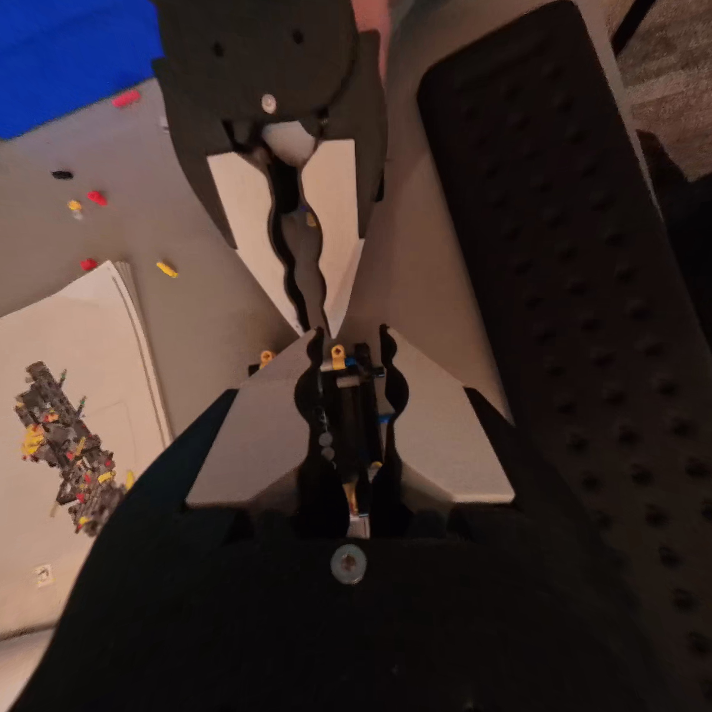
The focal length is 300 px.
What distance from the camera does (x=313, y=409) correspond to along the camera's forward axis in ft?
0.62

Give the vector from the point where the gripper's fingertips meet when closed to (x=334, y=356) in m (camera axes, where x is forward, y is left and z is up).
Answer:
(0.040, 0.014, -0.015)

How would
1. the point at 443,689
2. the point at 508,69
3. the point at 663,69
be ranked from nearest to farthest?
1. the point at 443,689
2. the point at 508,69
3. the point at 663,69

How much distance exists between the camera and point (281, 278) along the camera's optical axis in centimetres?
16.1

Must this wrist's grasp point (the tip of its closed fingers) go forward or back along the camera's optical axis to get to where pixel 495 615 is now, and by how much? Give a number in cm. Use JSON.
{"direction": "back", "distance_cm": 10.9}

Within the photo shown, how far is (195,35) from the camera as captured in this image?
10.9 cm

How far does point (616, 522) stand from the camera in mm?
163

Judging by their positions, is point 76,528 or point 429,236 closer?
point 429,236

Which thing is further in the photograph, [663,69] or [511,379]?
[663,69]

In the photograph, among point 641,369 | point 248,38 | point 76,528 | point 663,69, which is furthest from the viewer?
point 663,69

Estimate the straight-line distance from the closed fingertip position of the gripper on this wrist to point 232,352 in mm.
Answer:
122

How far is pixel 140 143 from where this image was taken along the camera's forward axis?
0.26m

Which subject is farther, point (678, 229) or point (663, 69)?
point (663, 69)

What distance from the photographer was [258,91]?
0.384ft

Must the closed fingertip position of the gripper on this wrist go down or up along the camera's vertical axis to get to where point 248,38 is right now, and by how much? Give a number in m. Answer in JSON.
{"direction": "up", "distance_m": 0.102}

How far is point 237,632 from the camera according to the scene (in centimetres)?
4.2

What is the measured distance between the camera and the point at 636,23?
1.731ft

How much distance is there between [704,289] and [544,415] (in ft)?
0.36

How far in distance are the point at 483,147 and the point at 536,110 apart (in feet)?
0.12

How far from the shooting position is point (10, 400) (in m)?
0.26

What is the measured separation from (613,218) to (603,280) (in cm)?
3.5

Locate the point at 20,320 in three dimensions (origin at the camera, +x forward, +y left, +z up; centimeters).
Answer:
(25.9, 29.0, 3.1)

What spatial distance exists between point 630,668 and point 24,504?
37.8 centimetres

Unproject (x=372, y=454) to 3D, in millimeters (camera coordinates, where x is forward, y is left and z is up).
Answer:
(184, -10, -61)

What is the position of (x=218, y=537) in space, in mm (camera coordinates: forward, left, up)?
(56, 26, -34)

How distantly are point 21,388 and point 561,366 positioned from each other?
412 millimetres

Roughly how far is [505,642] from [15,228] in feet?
1.41
